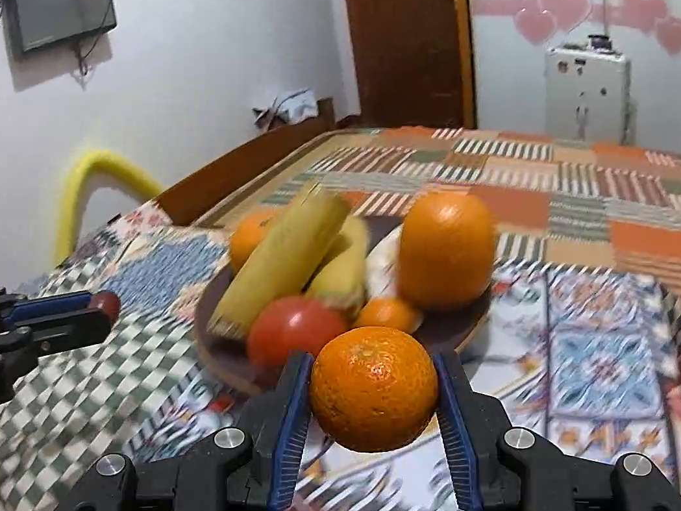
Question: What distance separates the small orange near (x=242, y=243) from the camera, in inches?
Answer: 10.4 in

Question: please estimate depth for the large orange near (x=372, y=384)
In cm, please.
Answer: 9.3 cm

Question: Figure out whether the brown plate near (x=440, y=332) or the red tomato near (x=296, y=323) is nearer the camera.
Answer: the red tomato

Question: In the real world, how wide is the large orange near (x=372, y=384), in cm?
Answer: 3.3 cm

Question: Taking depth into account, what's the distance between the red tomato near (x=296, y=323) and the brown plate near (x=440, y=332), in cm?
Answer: 8.5 cm

